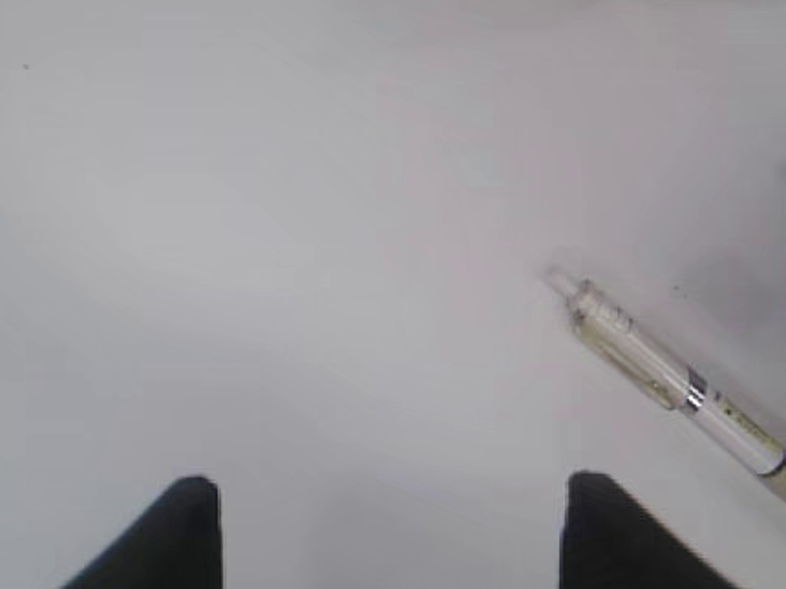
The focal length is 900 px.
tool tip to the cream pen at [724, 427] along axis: 5.9 in
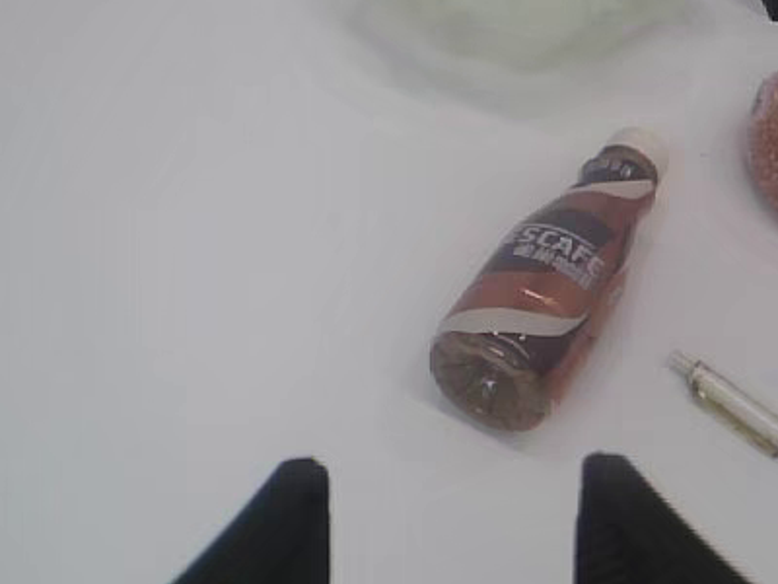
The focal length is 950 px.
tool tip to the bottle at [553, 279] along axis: 10.2 in
